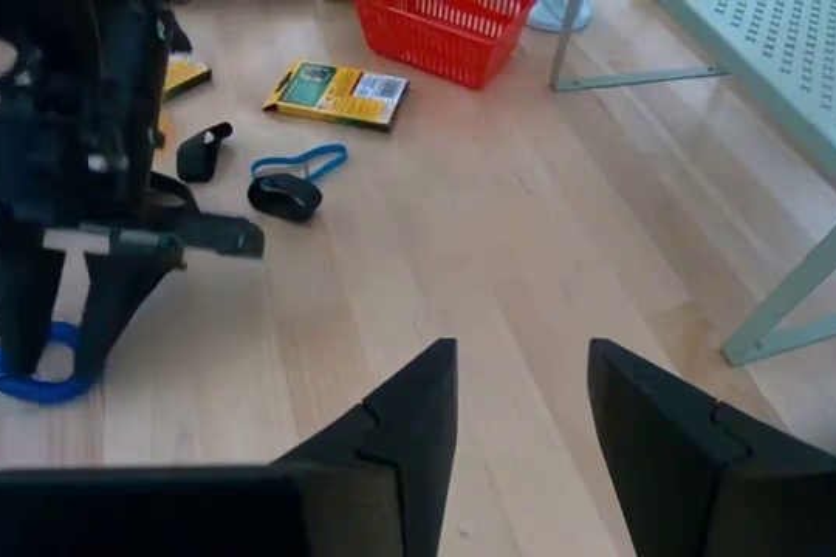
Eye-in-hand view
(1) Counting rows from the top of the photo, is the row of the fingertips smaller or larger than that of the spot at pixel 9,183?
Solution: Larger.
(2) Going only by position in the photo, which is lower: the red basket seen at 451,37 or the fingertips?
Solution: The fingertips.
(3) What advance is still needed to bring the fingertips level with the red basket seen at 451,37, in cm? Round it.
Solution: Around 40 centimeters.
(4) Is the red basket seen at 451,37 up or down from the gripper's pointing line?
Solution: Up.
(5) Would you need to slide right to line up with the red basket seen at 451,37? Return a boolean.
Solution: False
